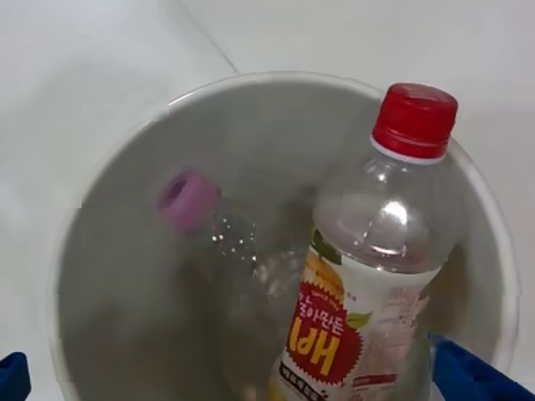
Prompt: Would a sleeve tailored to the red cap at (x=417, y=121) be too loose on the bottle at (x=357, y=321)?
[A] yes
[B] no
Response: [B] no

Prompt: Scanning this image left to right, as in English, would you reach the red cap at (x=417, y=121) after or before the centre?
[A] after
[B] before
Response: [A] after

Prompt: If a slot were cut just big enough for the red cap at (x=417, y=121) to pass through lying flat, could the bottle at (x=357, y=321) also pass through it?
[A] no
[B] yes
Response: [A] no

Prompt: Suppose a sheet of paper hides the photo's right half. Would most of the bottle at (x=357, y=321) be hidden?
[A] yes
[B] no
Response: [A] yes

